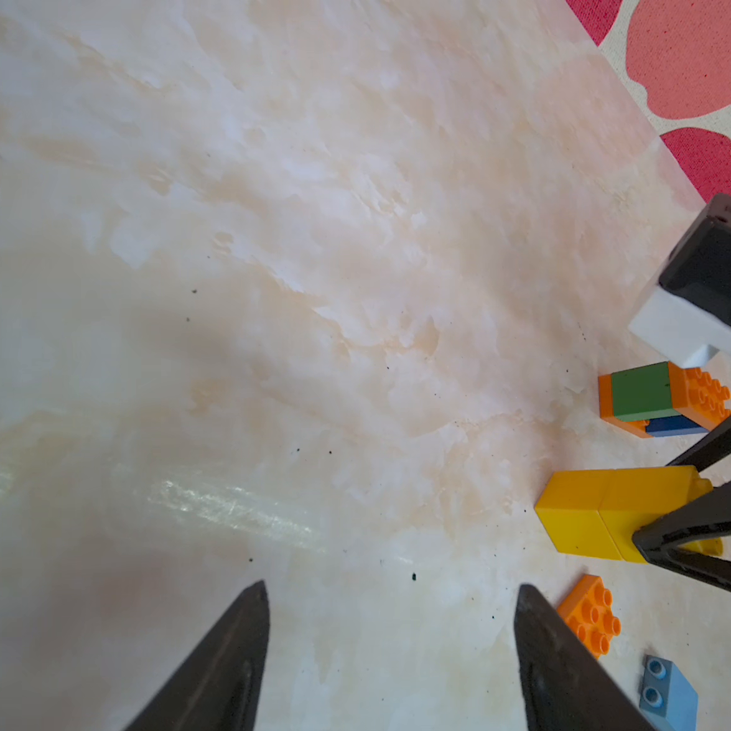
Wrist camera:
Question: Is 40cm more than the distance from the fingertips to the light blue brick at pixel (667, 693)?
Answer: Yes

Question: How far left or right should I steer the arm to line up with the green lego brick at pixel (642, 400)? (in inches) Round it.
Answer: Right: 7in

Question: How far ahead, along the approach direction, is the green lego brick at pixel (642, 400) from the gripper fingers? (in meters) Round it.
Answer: 0.18m

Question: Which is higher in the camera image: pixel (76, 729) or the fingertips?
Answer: The fingertips

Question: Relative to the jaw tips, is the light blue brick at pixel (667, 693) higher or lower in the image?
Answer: Lower

